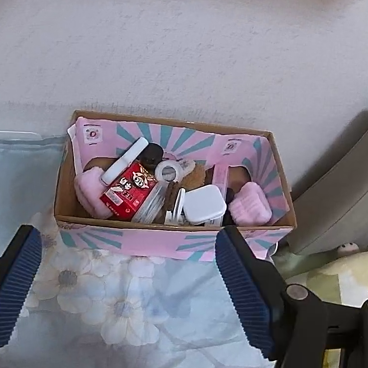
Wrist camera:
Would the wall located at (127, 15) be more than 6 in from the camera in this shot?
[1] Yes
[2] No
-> 1
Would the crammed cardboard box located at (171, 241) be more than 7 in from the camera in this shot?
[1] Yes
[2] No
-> 1
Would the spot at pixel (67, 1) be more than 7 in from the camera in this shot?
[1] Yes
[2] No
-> 1
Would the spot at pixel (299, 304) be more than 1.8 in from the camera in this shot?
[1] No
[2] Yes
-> 2
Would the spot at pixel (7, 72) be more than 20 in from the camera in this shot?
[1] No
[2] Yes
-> 1
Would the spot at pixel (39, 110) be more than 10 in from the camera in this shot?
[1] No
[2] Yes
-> 2
